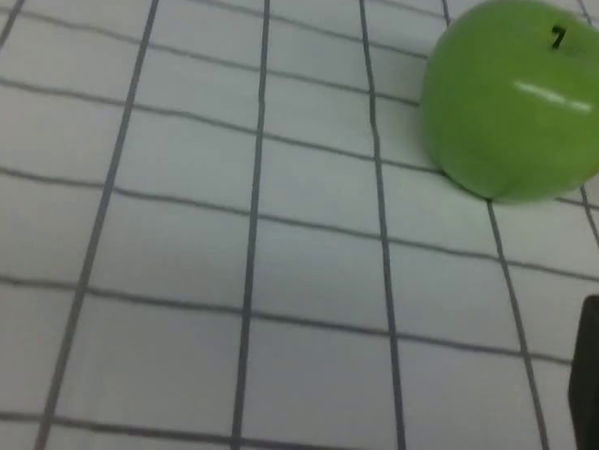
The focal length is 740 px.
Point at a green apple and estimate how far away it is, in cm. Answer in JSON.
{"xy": [528, 91], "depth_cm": 25.3}
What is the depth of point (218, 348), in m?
0.21
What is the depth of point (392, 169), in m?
0.28
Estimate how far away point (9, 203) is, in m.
0.22
